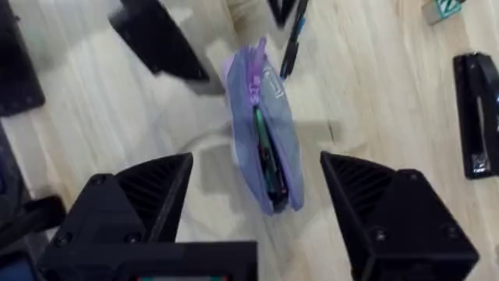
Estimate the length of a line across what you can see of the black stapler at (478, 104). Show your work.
Actual size ≈ 17.6 cm
Edge pixels: (474, 53), (485, 176)
Size in pixels = √((485 − 474)² + (176 − 53)²) = 123 px
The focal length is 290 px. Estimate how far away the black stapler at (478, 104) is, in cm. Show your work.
Distance = focal length × actual size / size in pixels = 290 × 17.6 / 123 = 41.5 cm
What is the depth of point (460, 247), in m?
0.10
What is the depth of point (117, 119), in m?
0.41
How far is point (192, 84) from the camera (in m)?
0.41
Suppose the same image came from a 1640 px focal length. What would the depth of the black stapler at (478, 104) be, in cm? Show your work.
Distance = focal length × actual size / size in pixels = 1640 × 17.6 / 123 = 234.7 cm
